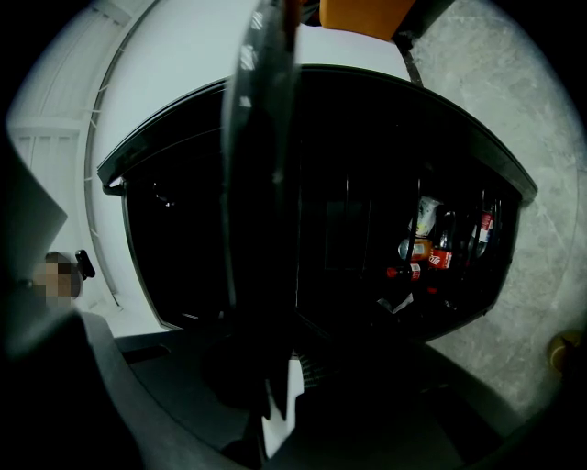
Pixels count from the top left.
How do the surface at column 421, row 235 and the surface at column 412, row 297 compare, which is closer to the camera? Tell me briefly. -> The surface at column 412, row 297, by the look of it.
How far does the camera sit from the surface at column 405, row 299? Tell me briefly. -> It's roughly 26.5 centimeters from the lens.
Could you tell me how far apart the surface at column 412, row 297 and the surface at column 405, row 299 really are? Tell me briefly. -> 2.5 centimeters or so.
